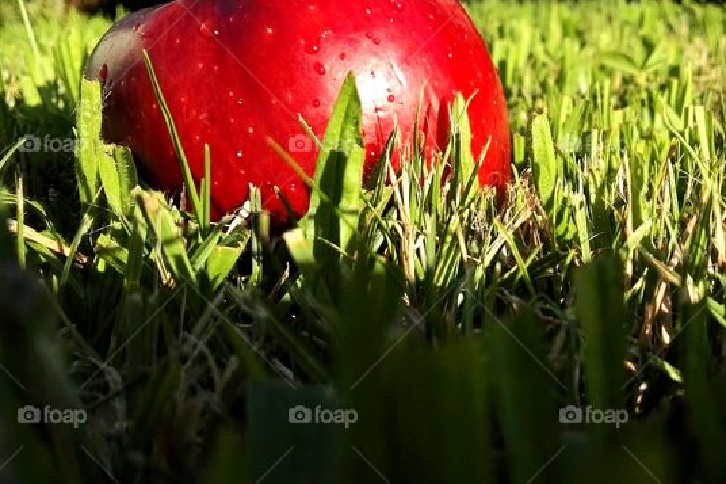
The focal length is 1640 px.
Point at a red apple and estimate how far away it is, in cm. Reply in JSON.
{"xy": [301, 73], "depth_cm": 30.3}
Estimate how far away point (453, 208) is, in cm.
28.6
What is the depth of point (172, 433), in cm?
20.1
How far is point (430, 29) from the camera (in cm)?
31.9
